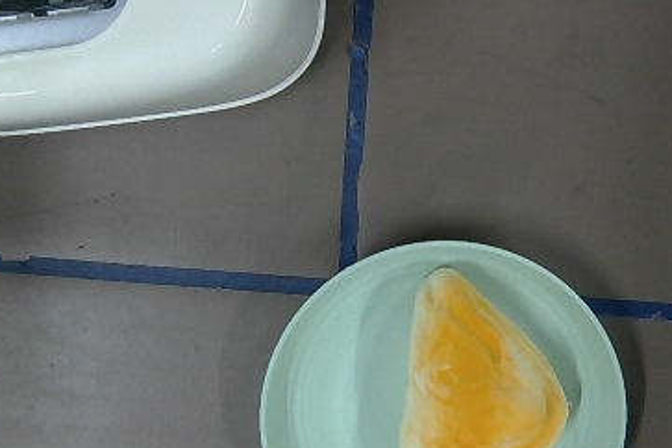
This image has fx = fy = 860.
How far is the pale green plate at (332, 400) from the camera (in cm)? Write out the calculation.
True span ≈ 20.0 cm
Opposite edges: (261, 416), (624, 416)
Span in the image = 624 − 261 = 363 px
Depth = focal length × true span ÷ span in the image = 860 × 20.0 ÷ 363 = 47.4 cm
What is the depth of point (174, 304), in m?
0.479
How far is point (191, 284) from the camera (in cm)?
47.7
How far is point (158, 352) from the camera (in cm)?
48.2
